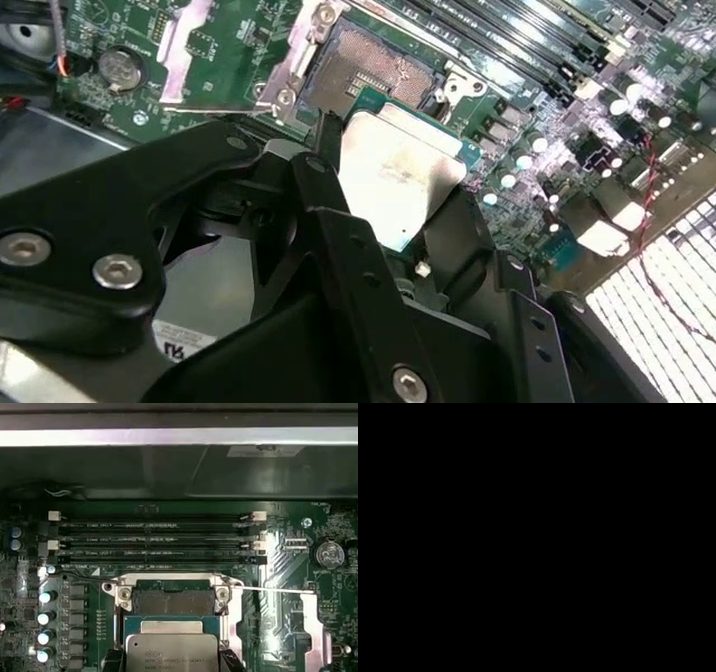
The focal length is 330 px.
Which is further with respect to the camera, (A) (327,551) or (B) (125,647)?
(A) (327,551)

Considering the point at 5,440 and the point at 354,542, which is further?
the point at 354,542

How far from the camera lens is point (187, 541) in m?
0.243

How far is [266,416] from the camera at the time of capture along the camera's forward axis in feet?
0.326

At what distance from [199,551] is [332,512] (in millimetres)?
104

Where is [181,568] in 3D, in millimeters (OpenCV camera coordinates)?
(1, 22, 242)

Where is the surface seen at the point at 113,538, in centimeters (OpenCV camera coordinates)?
(-4.8, 0.1, 24.0)

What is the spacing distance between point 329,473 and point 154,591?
134mm

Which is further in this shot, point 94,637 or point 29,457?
point 94,637

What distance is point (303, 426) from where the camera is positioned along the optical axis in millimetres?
100

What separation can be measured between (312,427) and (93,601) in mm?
188

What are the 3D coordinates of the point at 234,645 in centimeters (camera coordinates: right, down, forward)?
(3.8, 7.5, 23.4)

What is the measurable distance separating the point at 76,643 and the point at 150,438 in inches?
7.05

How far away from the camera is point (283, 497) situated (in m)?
0.253

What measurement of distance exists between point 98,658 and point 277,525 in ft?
0.532

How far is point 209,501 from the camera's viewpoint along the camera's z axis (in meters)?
0.246

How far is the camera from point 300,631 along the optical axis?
247 millimetres

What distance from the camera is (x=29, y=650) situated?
232mm

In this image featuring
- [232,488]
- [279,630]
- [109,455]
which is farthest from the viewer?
[279,630]

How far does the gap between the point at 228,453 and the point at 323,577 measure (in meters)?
0.149

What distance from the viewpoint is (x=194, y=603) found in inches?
9.43

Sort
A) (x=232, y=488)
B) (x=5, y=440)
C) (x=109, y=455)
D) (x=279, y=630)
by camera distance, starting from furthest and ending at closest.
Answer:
1. (x=279, y=630)
2. (x=232, y=488)
3. (x=109, y=455)
4. (x=5, y=440)

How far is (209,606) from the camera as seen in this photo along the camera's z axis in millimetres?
239
